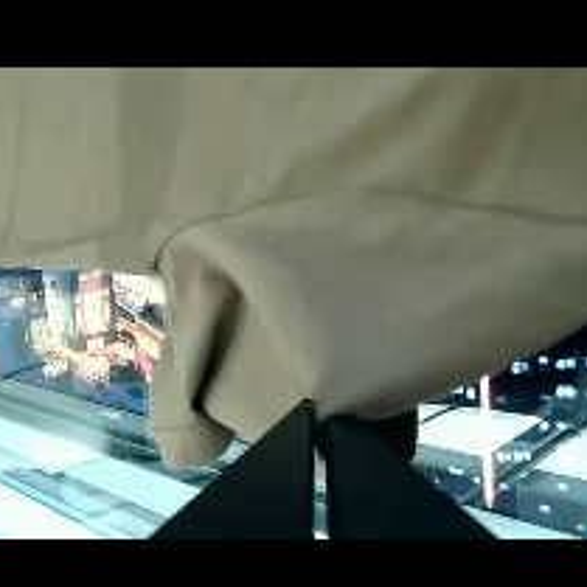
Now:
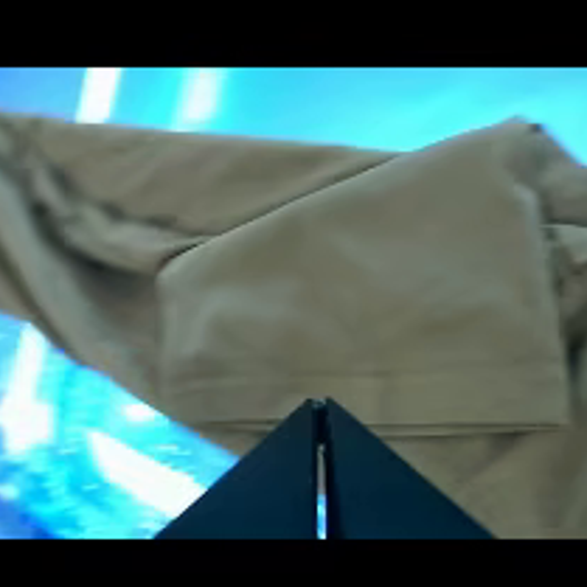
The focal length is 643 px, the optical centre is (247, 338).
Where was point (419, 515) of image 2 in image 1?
on the gripper
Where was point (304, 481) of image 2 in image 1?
on the gripper
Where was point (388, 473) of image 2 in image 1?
on the gripper
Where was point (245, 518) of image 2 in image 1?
on the gripper
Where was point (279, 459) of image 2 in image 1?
on the gripper
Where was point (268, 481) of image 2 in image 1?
on the gripper
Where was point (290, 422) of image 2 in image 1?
on the gripper
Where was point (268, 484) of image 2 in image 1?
on the gripper
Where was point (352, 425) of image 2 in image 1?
on the gripper
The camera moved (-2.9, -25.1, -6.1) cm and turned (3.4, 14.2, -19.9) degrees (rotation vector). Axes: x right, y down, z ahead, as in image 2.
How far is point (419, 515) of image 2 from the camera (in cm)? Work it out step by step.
In image 1: it moves with the camera, so can't triangulate
Depth by eye: about 10.5 cm
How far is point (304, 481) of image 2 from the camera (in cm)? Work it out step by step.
In image 1: it moves with the camera, so can't triangulate
Depth by eye: about 12.0 cm
